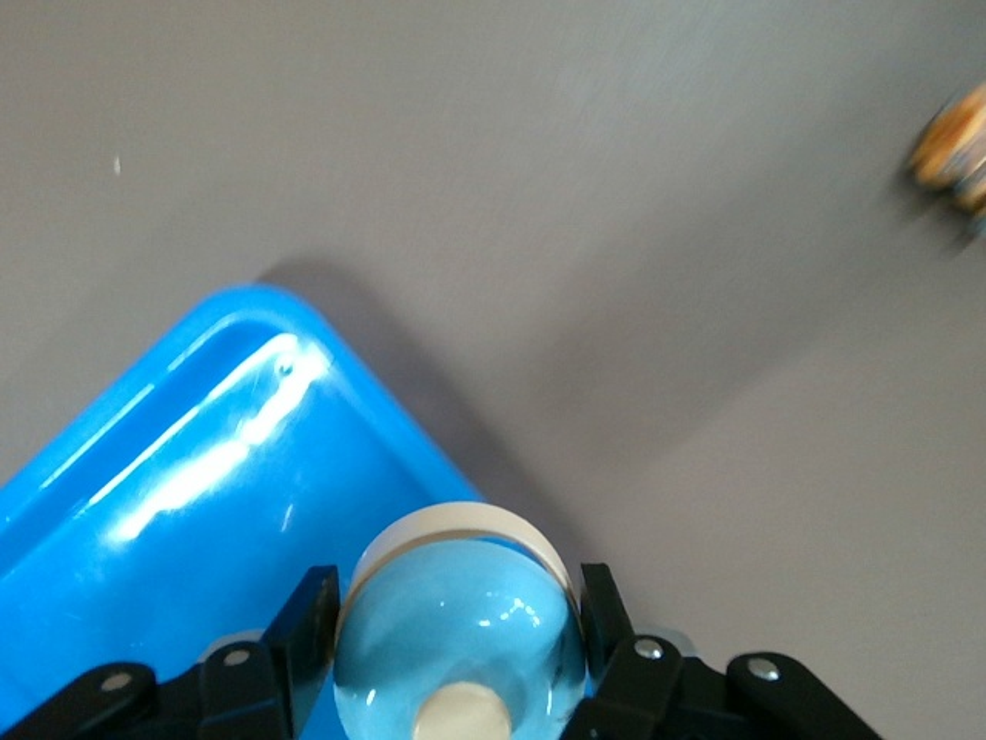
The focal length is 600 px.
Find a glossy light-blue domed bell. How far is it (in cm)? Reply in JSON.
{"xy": [458, 615], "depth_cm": 12.6}
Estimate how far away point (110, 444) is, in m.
0.25
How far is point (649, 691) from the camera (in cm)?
9.9
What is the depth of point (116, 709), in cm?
9.6
